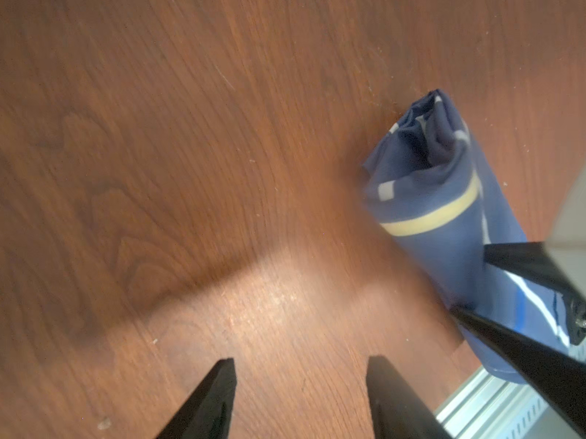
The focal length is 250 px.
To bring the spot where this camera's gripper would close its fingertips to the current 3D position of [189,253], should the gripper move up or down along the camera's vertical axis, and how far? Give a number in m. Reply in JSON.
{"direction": "up", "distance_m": 0.033}

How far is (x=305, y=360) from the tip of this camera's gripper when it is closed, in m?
0.087

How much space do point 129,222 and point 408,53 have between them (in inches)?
8.33

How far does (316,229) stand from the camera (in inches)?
6.50

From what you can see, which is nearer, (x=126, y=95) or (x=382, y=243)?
(x=126, y=95)

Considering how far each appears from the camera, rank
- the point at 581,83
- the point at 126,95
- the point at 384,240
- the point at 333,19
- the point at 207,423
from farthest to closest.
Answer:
the point at 581,83 → the point at 384,240 → the point at 333,19 → the point at 126,95 → the point at 207,423

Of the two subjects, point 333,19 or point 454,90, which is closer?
point 333,19

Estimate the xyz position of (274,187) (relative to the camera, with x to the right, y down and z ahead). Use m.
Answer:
(-0.011, -0.018, 0.153)

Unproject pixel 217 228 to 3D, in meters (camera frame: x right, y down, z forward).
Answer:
(-0.043, 0.005, 0.144)

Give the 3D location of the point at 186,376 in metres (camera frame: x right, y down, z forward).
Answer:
(-0.061, 0.085, 0.146)

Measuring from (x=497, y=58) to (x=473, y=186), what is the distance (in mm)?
166

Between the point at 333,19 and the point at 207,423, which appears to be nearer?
the point at 207,423

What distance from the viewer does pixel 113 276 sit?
13.0cm

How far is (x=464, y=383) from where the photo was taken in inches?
9.32

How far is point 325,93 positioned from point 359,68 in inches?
1.27

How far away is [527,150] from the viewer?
23.8 centimetres

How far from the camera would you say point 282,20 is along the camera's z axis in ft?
0.478

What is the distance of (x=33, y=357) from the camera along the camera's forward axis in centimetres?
12.2

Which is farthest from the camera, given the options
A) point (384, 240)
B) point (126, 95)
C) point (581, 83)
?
point (581, 83)

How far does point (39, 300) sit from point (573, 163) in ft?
1.592

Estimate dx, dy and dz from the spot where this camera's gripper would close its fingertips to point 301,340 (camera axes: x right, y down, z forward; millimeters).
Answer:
(1, 27, 74)

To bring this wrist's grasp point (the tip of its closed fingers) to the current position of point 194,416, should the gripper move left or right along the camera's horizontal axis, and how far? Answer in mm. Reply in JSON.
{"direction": "left", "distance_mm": 31}

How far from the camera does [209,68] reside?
0.135 metres

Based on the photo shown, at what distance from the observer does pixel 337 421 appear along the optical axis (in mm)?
186

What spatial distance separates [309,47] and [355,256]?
5.21 inches

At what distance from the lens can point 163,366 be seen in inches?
5.58

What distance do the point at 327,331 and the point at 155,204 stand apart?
0.134 meters
